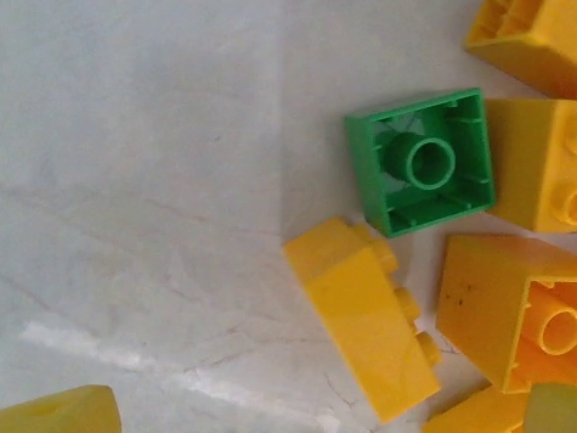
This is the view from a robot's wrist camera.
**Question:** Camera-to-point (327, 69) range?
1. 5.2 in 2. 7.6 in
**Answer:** 1

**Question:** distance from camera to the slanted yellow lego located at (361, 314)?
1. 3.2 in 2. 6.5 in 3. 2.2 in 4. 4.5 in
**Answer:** 4

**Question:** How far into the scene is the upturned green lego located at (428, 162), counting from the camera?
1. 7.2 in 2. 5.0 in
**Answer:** 2

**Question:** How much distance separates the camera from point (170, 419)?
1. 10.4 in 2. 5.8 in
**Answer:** 2

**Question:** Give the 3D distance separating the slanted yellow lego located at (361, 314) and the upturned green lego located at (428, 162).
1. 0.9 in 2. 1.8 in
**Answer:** 2

